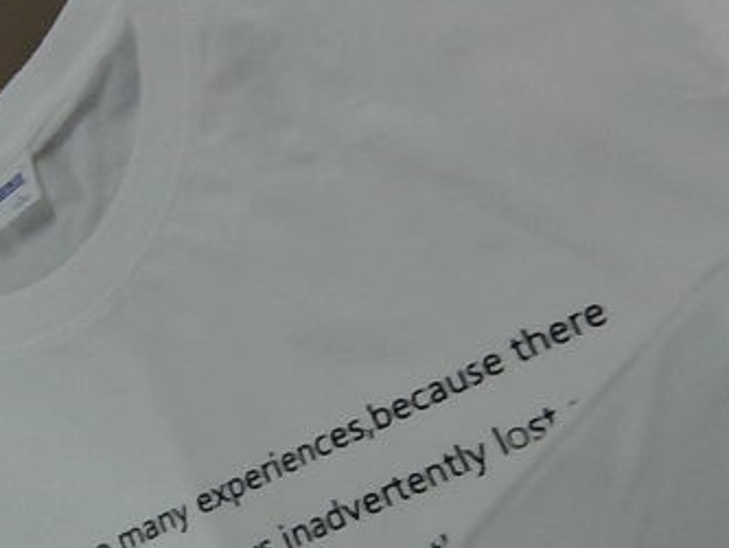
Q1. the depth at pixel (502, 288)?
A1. 12.4 inches

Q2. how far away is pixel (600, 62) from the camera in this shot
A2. 12.0 inches

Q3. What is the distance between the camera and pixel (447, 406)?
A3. 12.5 inches

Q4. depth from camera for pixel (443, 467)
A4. 12.5 inches

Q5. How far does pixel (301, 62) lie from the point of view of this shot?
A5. 13.6 inches

